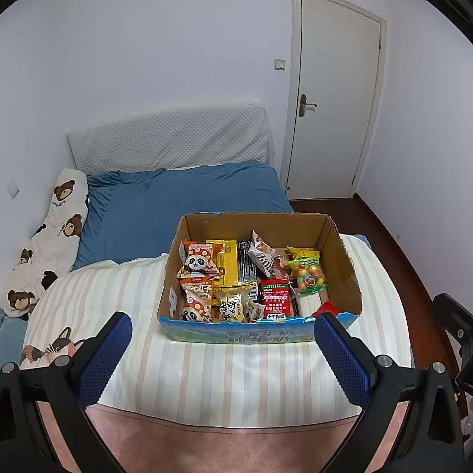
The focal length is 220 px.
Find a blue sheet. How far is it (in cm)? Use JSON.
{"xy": [136, 211], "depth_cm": 124.3}
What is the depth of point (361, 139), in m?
1.632
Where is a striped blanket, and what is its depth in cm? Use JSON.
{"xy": [259, 386], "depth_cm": 34.0}
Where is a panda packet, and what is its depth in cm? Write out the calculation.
Location: (201, 255)
Opposite edges: (198, 276), (201, 243)
Apparent size = √((201 − 198)² + (276 − 243)²) = 33 px
Real size ≈ 7.0 cm
Depth = focal length × real size / apparent size = 220 × 7.0 / 33 = 46.7 cm
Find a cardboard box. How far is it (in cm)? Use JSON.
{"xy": [279, 229], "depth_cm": 50.3}
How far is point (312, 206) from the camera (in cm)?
201.3
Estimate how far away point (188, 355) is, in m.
0.384
